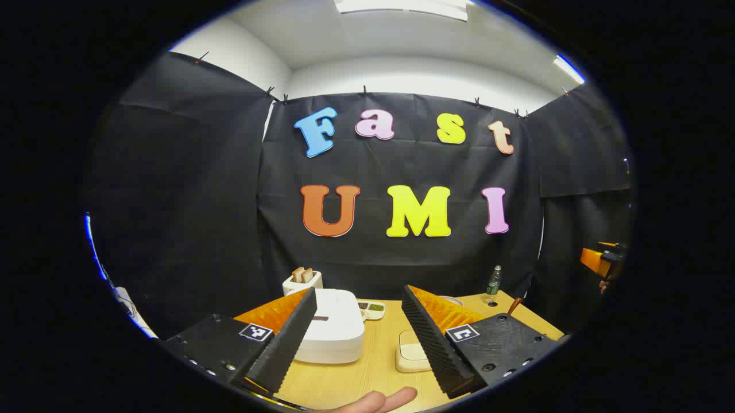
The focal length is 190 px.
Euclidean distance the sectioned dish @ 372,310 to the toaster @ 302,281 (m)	0.328
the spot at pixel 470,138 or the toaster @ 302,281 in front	toaster @ 302,281
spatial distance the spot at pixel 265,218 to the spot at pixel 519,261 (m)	1.560
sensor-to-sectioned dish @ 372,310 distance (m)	0.682
